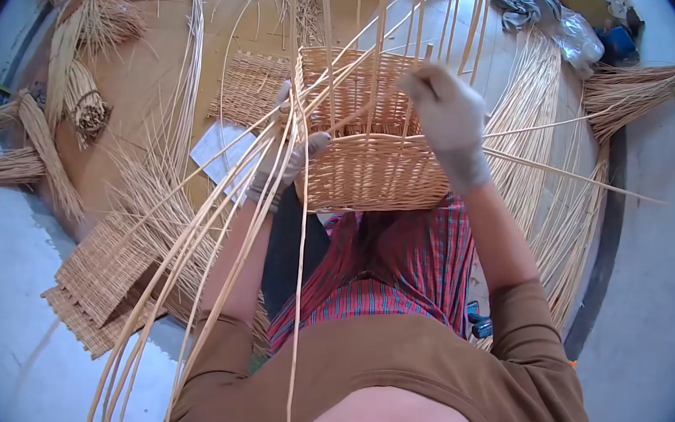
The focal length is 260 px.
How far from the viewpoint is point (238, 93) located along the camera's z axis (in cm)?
84.5

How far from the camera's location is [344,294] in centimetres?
49.4

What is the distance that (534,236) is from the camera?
2.949 ft

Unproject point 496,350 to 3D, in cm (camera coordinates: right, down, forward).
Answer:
(19.3, 16.7, 23.3)

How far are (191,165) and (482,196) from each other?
934 millimetres

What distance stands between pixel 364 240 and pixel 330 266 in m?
0.270

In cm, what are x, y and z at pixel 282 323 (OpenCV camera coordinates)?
(-11.1, 22.7, 47.7)

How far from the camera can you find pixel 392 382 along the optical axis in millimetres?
183

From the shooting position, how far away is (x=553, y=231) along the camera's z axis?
89.7 cm

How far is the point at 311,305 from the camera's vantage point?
1.563 ft

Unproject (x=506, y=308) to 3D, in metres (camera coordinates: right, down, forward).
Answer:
(0.222, 0.127, 0.267)

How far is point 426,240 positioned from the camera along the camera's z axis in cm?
51.5

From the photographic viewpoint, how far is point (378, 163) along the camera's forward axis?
434 millimetres

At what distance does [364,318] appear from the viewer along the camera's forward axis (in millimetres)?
280
